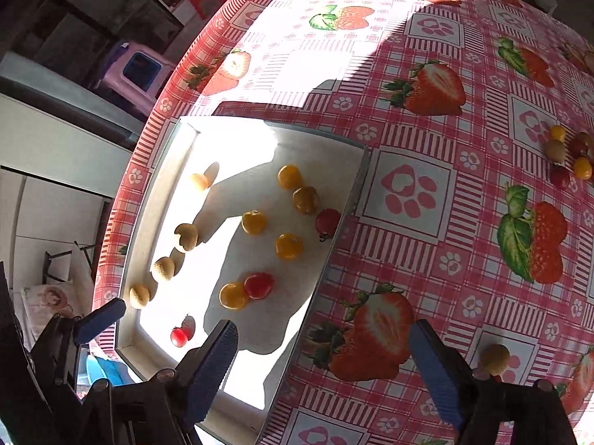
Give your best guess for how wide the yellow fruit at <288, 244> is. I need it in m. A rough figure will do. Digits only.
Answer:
0.02
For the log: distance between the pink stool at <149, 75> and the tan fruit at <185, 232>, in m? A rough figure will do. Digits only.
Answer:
1.41
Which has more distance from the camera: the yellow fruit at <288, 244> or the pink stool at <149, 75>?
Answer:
pink stool
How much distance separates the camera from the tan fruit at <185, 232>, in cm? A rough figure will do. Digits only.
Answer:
21
